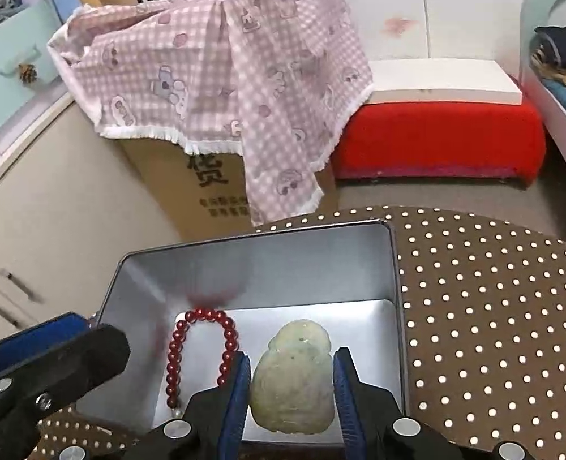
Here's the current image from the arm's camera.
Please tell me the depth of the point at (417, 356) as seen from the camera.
Around 167 mm.

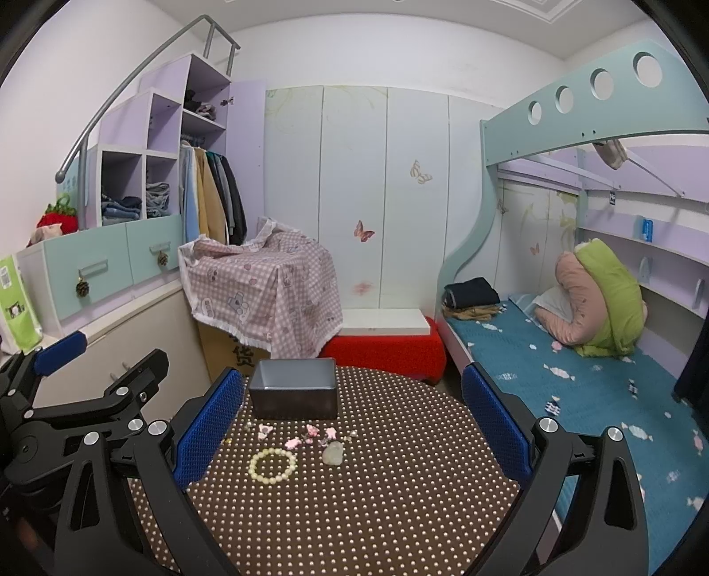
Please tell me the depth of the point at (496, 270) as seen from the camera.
Around 1682 mm.

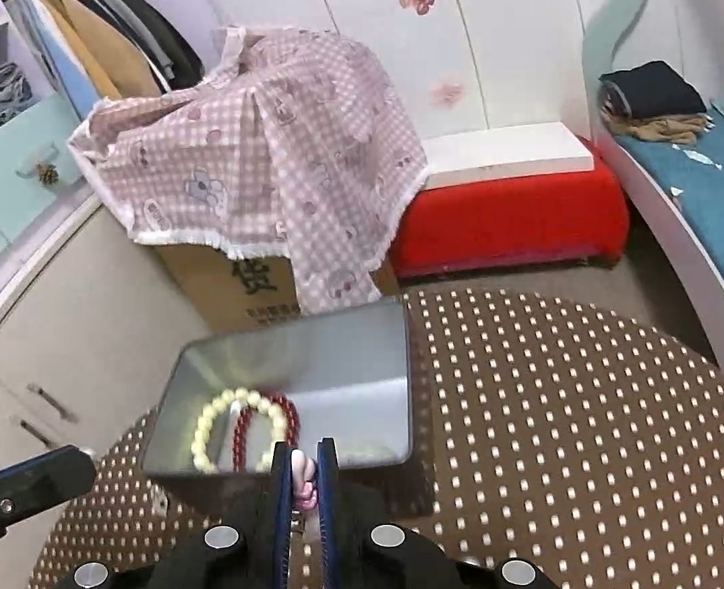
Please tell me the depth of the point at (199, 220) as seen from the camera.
Around 803 mm.

